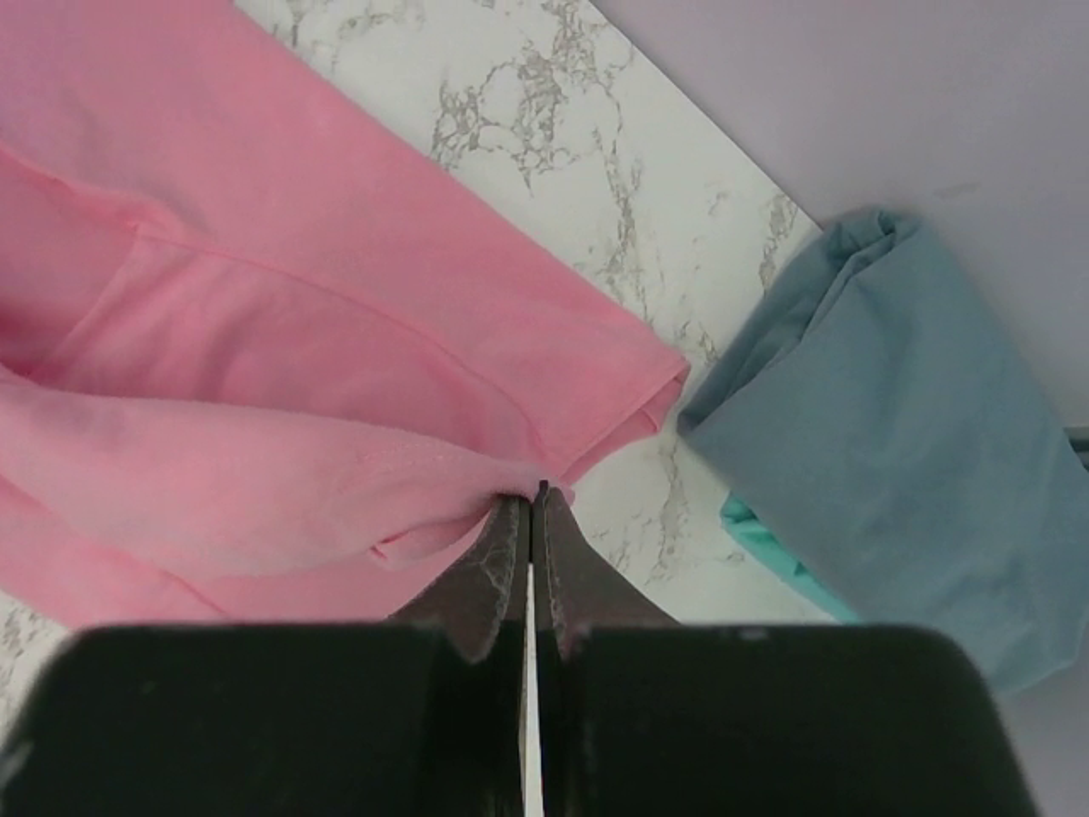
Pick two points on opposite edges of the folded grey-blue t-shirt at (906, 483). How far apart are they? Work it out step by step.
Real size ≈ 24.8 cm
Endpoints: (770, 292), (1045, 678)
Size in pixels = √((1045 − 770)² + (678 − 292)²) = 474 px
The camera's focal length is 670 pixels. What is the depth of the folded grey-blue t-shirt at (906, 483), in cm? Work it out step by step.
Distance from the camera = focal length × real size / size in pixels = 670 × 24.8 / 474 = 35.1 cm
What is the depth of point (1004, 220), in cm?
33.8
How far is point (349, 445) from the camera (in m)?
0.16
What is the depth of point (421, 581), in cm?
30.2
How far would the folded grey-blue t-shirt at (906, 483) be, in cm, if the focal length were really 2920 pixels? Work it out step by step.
Distance from the camera = focal length × real size / size in pixels = 2920 × 24.8 / 474 = 152.8 cm
